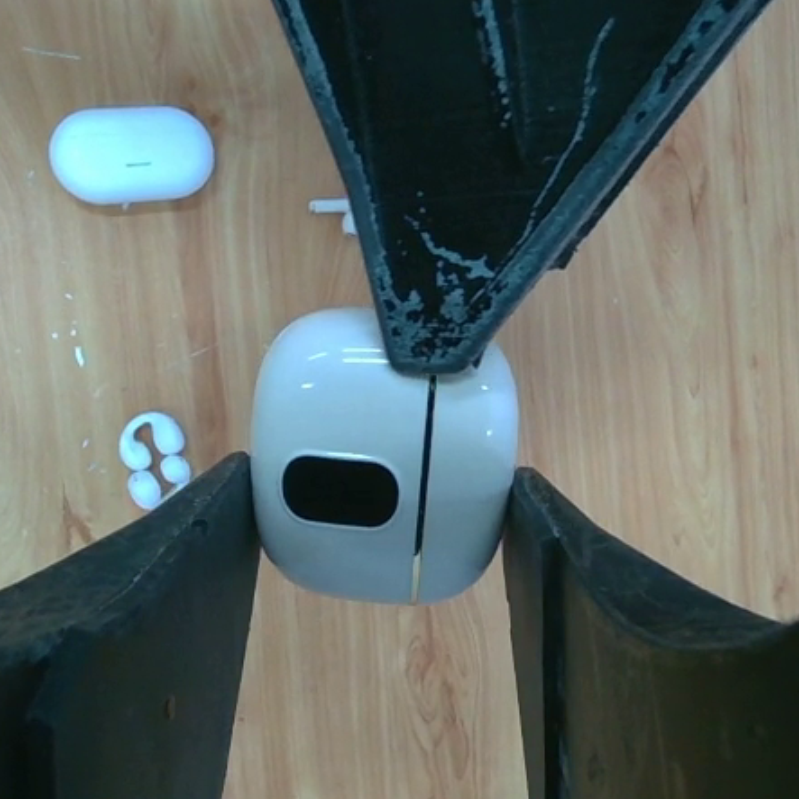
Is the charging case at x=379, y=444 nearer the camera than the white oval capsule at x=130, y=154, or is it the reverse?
charging case
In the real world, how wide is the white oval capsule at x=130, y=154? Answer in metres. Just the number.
0.039
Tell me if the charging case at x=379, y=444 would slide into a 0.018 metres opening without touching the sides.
no
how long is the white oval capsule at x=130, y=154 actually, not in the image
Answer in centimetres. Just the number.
6.6
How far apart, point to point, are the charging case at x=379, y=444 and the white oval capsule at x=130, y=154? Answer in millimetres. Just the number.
259
